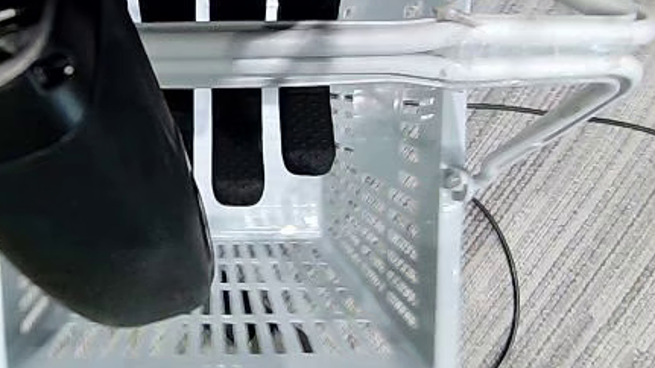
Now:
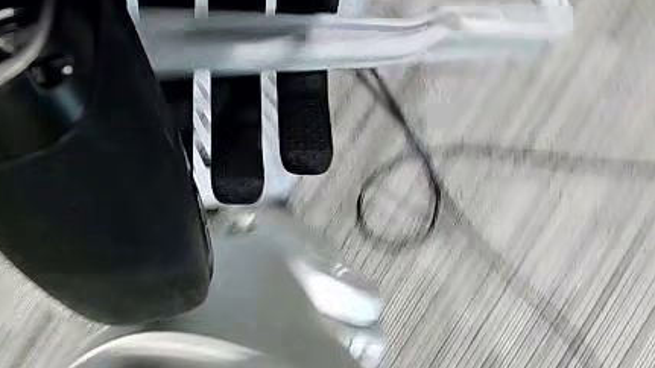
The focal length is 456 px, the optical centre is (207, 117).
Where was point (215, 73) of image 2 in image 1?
moved
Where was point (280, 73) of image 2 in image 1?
moved
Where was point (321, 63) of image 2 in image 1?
moved
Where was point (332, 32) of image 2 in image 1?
moved
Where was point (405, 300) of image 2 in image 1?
hidden
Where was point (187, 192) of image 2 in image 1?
on the gripper
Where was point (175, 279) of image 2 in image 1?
on the gripper
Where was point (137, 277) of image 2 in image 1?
on the gripper
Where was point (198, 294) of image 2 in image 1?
on the gripper
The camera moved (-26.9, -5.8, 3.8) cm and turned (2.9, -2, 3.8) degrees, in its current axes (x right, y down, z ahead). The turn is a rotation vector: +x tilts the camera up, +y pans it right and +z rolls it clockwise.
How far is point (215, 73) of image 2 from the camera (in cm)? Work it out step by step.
Same point in image 1: it moved, so can't triangulate
Estimated depth ≈ 11.2 cm
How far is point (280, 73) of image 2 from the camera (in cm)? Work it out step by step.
Same point in image 1: it moved, so can't triangulate
Estimated depth ≈ 11.7 cm
